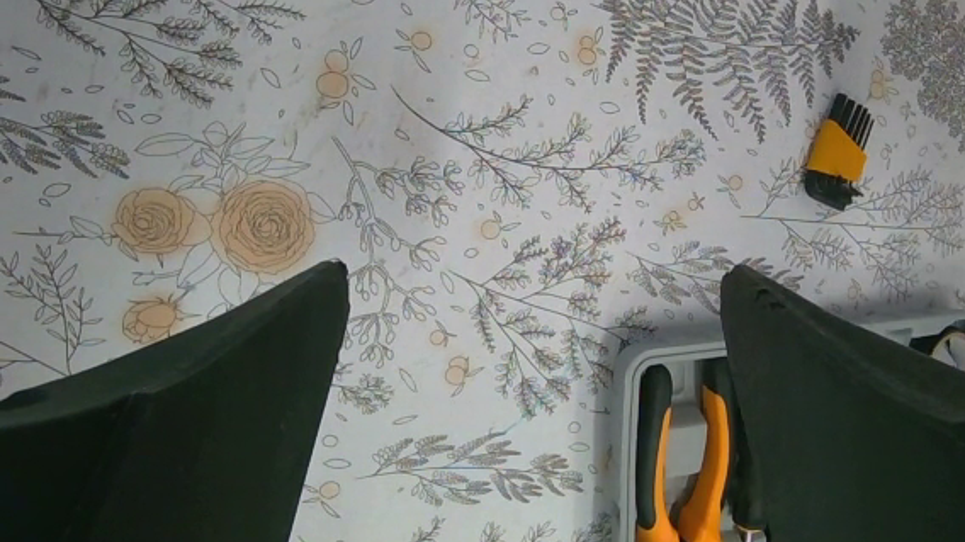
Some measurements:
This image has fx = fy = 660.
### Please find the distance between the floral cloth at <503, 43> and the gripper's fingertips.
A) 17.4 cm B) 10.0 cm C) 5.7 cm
A)

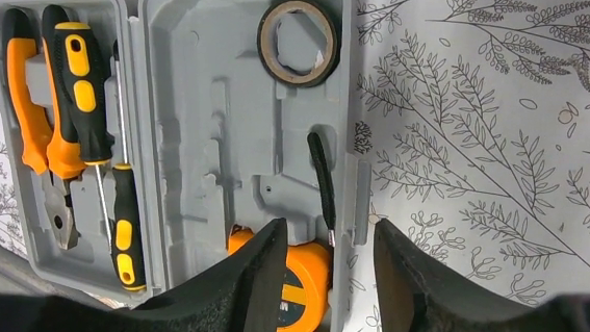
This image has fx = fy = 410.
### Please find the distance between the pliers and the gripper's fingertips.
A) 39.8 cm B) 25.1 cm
B)

